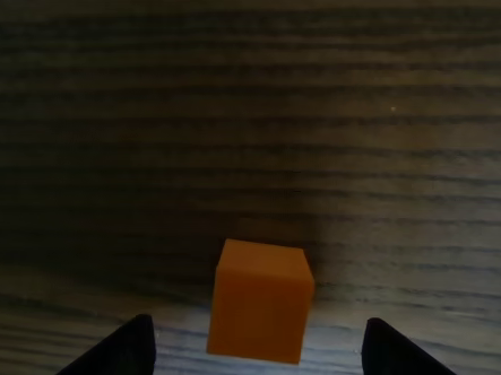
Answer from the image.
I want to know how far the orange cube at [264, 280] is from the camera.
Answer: approximately 9.5 cm
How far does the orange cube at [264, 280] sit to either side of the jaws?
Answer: right by 0.2 cm
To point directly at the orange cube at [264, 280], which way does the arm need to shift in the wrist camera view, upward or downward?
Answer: up
